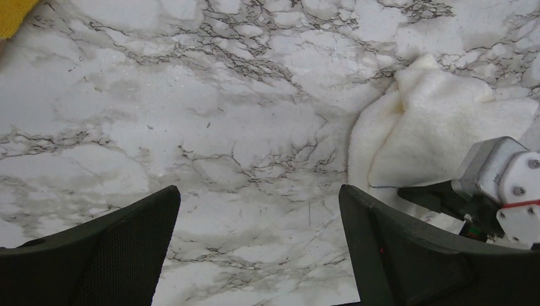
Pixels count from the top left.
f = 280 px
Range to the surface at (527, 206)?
around 0.16 meters
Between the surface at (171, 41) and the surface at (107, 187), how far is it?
around 0.15 meters
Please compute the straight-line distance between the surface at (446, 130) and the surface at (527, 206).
around 0.14 meters
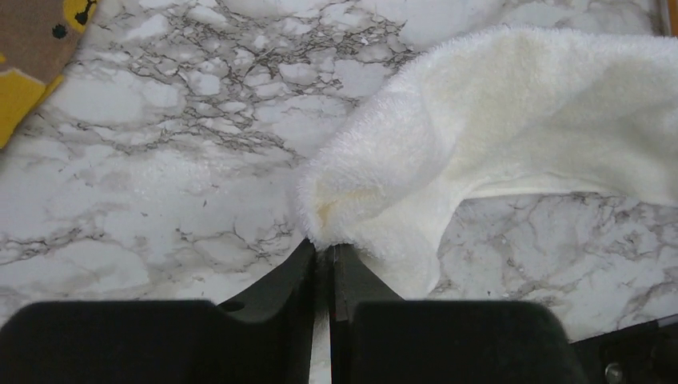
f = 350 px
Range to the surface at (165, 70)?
around 0.33 meters
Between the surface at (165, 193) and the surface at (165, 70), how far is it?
around 0.12 meters
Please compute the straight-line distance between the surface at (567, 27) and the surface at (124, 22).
around 0.52 meters
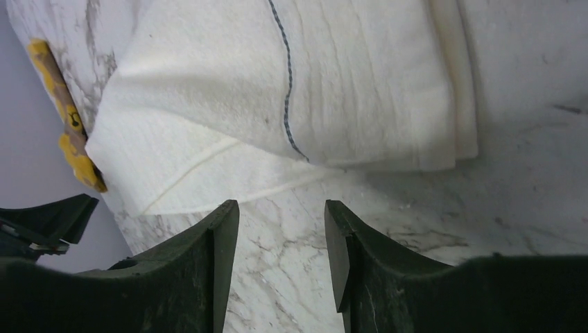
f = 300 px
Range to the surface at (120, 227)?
around 0.73 meters
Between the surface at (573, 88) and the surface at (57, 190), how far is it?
around 0.89 meters
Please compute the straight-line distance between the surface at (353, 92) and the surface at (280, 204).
around 0.10 meters
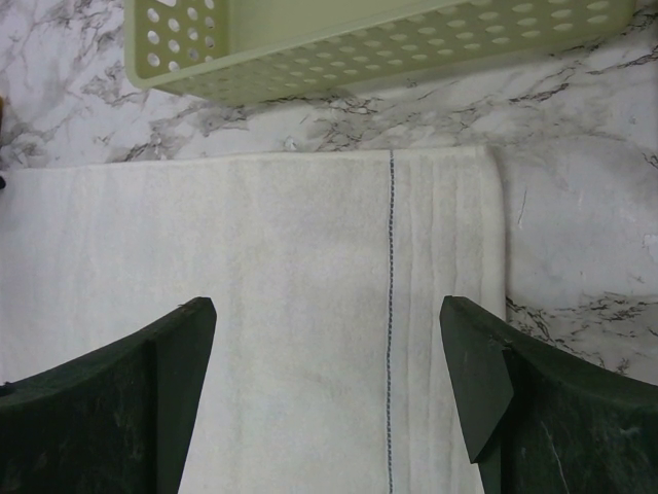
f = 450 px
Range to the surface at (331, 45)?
around 0.23 meters
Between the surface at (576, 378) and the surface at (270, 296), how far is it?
around 0.28 meters
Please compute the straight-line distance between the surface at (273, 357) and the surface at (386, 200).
around 0.15 meters
